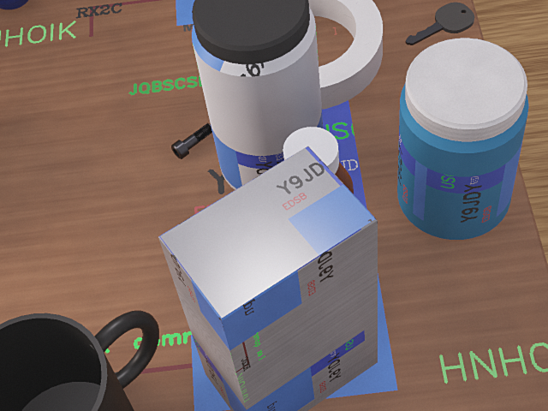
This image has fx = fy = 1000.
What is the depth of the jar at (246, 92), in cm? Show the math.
Real span ≈ 7.1 cm
Edge pixels: (204, 95), (320, 87)
Span in pixels = √((320 − 204)² + (95 − 87)²) = 116 px
Distance from the camera = focal length × real span ÷ span in pixels = 1000 × 7.1 ÷ 116 = 61.2 cm
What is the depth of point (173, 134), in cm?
71.5
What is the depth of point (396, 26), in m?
0.76
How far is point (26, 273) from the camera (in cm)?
66.0
